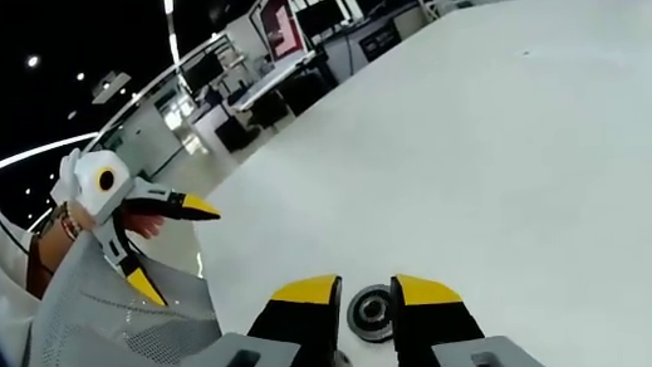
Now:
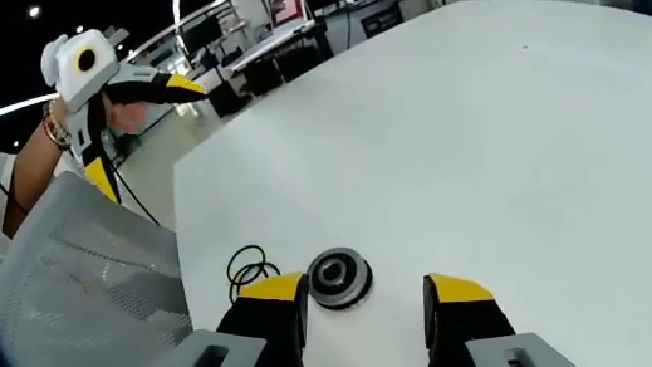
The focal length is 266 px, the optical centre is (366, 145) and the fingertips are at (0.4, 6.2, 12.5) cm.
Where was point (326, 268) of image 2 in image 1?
[366, 305]
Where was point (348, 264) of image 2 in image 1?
[387, 301]
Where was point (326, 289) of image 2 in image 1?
[367, 325]
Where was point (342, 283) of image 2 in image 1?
[382, 319]
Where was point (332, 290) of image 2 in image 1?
[374, 327]
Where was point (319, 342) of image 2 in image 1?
out of view
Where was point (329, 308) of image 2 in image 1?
[372, 342]
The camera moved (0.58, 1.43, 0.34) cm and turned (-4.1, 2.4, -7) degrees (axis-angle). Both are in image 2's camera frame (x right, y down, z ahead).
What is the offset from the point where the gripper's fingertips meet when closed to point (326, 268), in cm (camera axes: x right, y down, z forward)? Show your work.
In image 1: (366, 305)
Lens distortion: significant, but it mostly cancels in the depth
With the camera's turn undone = (366, 305) rotated by (4.1, -2.4, 7) degrees = (337, 279)
Shift in x = 337 - 326 = 11 px
Pixels from centre = 337 - 366 = -29 px
Depth = (focal length * move right - pixels from centre * move ahead) / shift = (266 * 0.58 - (-29) * 0.34) / 11 = (154.28 - (-9.86)) / 11 = 164.14 / 11 = 14.9 cm
Right of the camera: about -2.5 cm
Down from the camera: about 7.5 cm
Offset = (right, down, depth) - fingertips = (-2.5, 7.5, 14.9) - (0.4, 6.2, 12.5) = (-2.9, 1.3, 2.4) cm
Is that point where the fingertips would close? no
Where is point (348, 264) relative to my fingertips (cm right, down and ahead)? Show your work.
In image 1: (387, 301)
Lens distortion: too large to triangulate
Depth by eye: about 15.6 cm
Right of the camera: about -1.1 cm
Down from the camera: about 7.5 cm
Offset = (right, down, depth) - fingertips = (-1.1, 7.5, 15.6) - (0.4, 6.2, 12.5) = (-1.5, 1.3, 3.1) cm
Is that point where the fingertips would close? no
